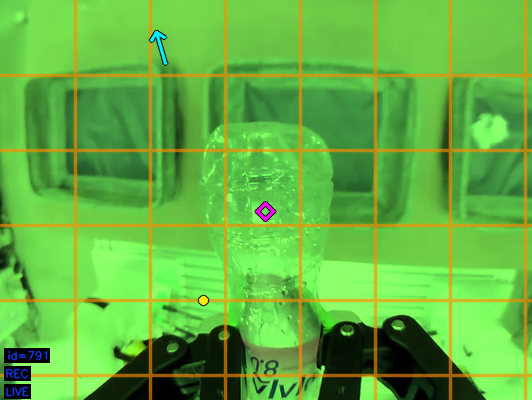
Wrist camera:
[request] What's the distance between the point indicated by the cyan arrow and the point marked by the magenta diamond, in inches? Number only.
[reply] 19.7
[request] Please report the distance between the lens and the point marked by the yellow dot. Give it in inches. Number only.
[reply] 30.9
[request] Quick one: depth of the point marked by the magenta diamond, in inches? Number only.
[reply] 4.8
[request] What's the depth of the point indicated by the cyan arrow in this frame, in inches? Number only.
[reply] 19.4
